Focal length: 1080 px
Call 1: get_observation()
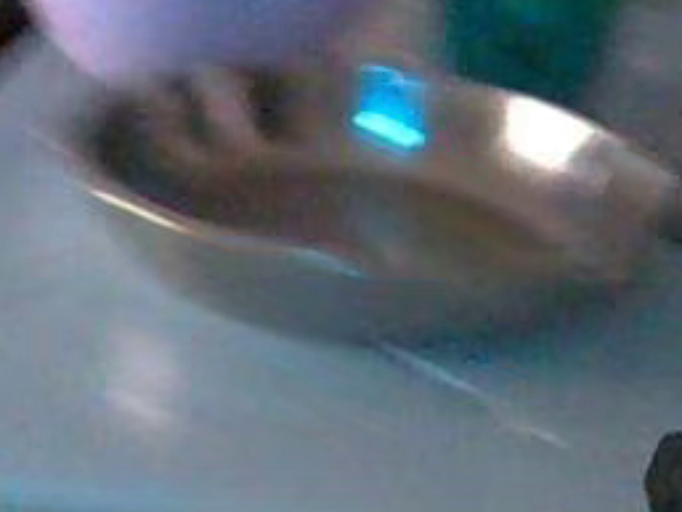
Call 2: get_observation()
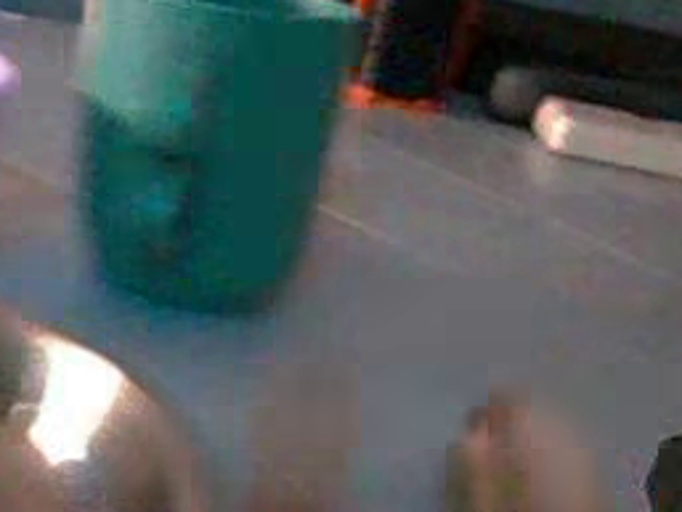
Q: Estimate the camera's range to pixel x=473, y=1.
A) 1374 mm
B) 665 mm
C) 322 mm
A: B) 665 mm
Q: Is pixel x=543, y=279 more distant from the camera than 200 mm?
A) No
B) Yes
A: B) Yes
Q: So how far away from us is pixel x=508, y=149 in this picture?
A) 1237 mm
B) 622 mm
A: B) 622 mm
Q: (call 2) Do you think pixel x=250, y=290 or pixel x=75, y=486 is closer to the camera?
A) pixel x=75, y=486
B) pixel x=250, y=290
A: A) pixel x=75, y=486
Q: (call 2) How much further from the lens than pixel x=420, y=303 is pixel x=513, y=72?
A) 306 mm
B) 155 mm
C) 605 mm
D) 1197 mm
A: A) 306 mm
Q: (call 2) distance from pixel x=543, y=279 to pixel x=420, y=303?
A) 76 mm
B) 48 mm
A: A) 76 mm
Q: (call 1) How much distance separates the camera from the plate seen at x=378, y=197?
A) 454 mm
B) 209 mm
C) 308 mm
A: C) 308 mm
